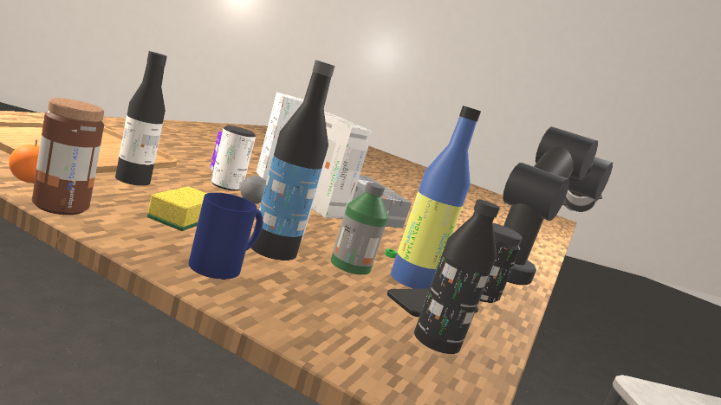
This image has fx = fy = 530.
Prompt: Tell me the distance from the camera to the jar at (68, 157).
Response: Approximately 713 millimetres.

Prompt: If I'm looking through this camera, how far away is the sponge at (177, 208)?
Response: 805 millimetres.

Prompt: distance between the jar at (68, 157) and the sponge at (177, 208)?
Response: Roughly 162 millimetres in a straight line.

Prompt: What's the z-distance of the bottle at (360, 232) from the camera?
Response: 835 millimetres, roughly.

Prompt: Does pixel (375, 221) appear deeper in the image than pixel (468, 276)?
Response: Yes

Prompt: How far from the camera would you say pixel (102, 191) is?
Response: Somewhere near 871 millimetres.

